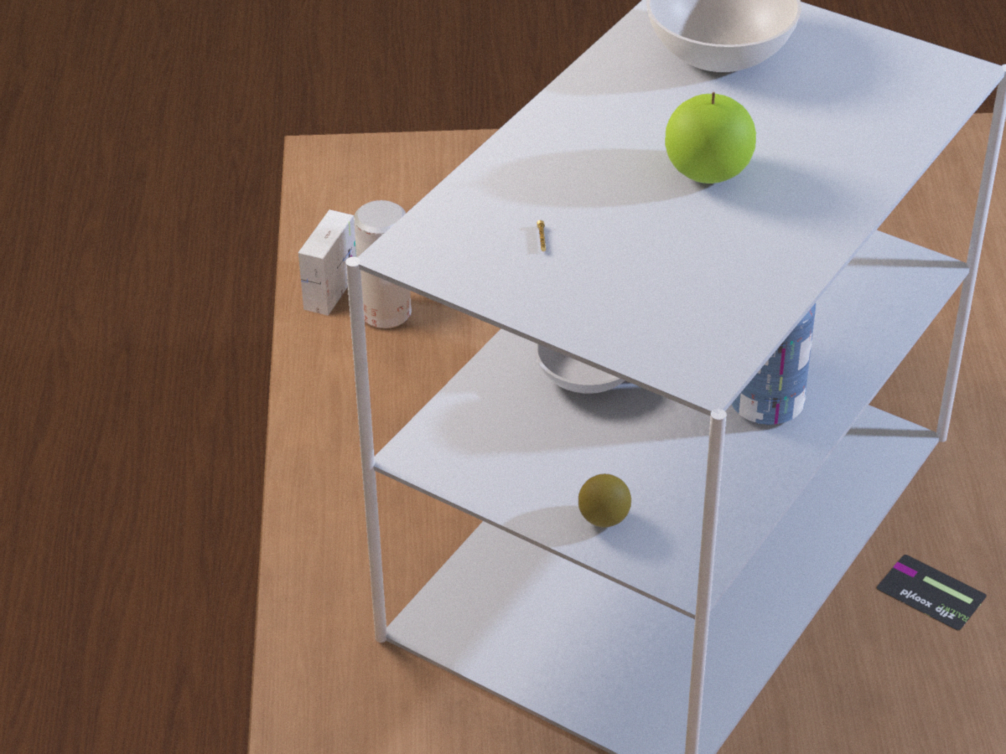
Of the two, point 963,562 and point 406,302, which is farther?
point 406,302

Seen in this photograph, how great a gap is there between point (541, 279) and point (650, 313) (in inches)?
3.51

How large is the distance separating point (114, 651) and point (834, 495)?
1192 mm

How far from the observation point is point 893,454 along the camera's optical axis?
2.041 meters

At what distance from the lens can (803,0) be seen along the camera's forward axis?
13.093ft

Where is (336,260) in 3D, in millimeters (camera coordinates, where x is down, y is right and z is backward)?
(-122, -174, -2196)

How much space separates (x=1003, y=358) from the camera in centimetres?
215.1

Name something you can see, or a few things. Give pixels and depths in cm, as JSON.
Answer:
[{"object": "box", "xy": [327, 261], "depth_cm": 217.3}, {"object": "card", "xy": [931, 591], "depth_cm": 191.5}]

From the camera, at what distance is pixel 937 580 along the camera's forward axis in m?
1.924

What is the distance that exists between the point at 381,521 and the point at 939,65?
0.664 meters

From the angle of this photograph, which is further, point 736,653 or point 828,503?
point 828,503

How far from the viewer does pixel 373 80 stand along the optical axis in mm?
3805

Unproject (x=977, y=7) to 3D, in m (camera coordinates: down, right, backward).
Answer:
(-0.697, 0.895, -3.965)

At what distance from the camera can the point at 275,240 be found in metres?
3.464

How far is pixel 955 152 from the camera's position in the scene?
241.6cm

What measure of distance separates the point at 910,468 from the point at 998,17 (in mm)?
2130

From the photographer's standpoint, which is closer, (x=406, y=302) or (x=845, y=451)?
(x=845, y=451)

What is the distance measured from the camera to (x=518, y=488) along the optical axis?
171.1cm
